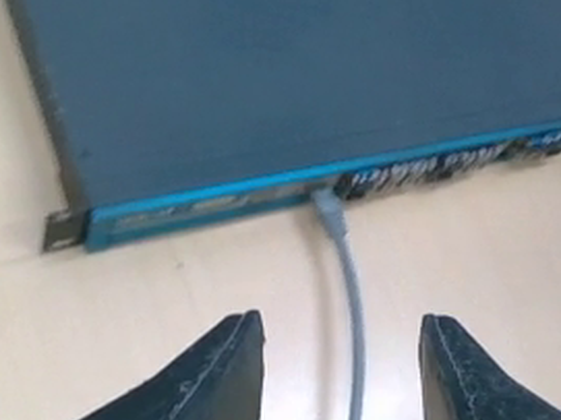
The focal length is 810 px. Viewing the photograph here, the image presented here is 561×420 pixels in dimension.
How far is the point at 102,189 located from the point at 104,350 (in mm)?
80

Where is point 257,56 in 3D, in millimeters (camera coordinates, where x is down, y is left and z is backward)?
(-87, 12, -472)

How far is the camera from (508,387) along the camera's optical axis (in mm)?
100

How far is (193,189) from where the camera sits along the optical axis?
16.55 inches

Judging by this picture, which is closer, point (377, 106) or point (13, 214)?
point (13, 214)

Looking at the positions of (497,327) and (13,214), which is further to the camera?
(497,327)

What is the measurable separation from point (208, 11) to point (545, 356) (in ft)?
0.956

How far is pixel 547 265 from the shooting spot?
0.522 meters

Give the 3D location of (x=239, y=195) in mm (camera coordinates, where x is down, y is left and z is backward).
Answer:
(-7, 21, -435)

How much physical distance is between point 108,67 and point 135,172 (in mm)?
64

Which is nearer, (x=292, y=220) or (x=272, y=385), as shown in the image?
(x=272, y=385)

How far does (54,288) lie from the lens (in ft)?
1.379

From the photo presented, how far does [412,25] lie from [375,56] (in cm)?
4.3

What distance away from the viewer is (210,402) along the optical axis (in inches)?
4.12

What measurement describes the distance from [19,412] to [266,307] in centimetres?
13.5

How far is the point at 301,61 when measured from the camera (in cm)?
48.0

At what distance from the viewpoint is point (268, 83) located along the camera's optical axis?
46.5 centimetres

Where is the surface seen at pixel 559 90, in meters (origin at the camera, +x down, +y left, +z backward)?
(-0.082, -0.191, -0.538)

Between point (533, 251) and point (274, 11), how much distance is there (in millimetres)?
227

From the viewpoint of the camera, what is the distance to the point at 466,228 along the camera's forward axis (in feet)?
1.696

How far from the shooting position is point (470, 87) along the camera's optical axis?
20.19 inches
